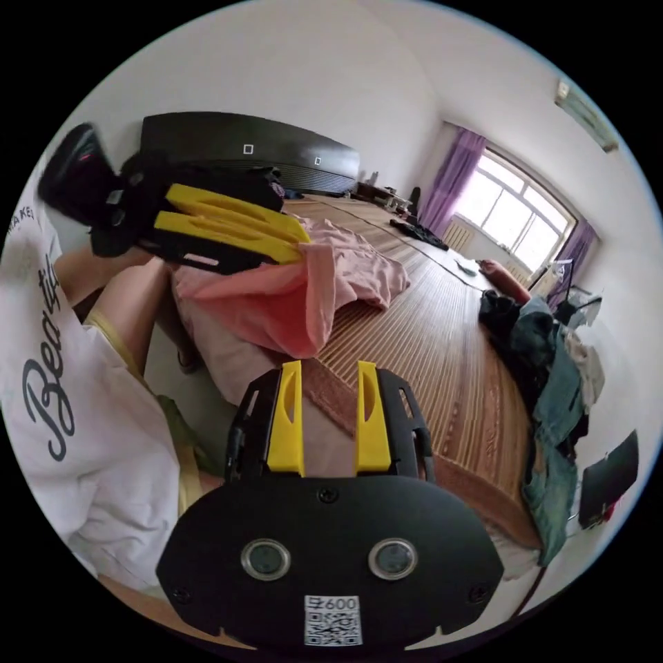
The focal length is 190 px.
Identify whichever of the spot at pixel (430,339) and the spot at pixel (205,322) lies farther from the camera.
spot at pixel (430,339)
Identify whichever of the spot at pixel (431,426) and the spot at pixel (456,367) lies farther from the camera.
spot at pixel (456,367)
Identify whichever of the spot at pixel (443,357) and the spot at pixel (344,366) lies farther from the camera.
spot at pixel (443,357)
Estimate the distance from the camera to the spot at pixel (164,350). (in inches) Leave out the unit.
48.6
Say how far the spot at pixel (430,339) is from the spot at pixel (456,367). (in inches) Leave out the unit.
5.6
